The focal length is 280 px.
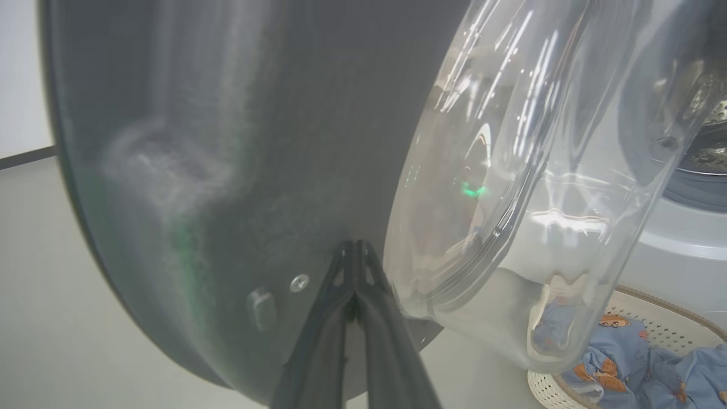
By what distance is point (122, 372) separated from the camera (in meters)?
0.475

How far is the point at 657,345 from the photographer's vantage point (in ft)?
1.511

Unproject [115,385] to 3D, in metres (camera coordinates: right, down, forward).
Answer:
(-0.427, 0.327, 0.460)

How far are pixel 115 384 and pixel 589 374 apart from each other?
0.786m

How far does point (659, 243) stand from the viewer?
0.421 m

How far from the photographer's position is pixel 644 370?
42.6 centimetres

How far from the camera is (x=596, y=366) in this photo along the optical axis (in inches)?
16.70

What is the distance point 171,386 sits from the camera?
0.472m

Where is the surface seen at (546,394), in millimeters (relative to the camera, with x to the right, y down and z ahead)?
(282, 302, 414)

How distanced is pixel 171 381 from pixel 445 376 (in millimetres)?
486

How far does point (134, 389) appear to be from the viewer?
18.14 inches

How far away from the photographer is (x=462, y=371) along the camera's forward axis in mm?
502

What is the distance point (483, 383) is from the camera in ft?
1.596

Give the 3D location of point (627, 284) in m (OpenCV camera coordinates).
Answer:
(0.482, 0.158, 0.488)
